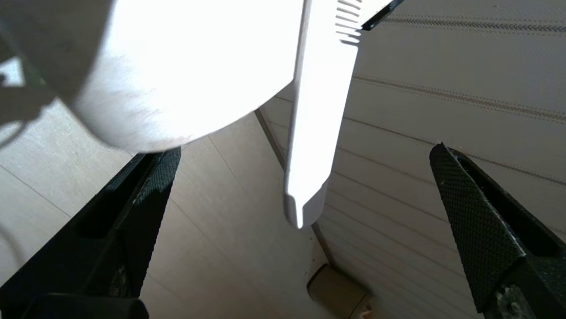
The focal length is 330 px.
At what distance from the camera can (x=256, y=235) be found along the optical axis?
1.352 meters

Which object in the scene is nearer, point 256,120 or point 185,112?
point 185,112

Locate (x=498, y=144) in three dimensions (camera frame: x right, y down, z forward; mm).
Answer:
(348, -25, 539)

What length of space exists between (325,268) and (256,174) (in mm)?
913

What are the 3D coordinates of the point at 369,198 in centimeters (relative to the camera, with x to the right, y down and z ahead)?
(25.7, 11.6, 99.4)

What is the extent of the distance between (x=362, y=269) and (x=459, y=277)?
2.108ft

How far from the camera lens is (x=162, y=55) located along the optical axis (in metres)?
0.071

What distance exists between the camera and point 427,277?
1.108m

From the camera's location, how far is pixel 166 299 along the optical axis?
1.136 m

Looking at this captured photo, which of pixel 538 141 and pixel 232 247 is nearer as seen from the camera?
pixel 538 141

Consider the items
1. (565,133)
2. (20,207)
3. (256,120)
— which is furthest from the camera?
(256,120)

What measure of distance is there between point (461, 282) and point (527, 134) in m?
0.639

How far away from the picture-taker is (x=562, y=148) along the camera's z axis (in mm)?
471

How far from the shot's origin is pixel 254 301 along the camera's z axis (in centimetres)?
150.5

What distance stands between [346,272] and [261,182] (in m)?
0.860

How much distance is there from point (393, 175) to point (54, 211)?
32.72 inches

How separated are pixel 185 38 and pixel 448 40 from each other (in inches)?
19.63

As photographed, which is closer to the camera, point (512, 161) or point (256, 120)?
point (512, 161)

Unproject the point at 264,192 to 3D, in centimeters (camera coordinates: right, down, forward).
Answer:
(-7.6, 12.8, 129.8)

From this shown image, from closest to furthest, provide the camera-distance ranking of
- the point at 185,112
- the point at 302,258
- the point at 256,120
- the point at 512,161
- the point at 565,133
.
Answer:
1. the point at 185,112
2. the point at 565,133
3. the point at 512,161
4. the point at 256,120
5. the point at 302,258

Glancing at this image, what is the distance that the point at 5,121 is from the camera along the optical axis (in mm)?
666

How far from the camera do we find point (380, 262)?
1.320 metres

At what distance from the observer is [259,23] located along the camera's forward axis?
7.9cm
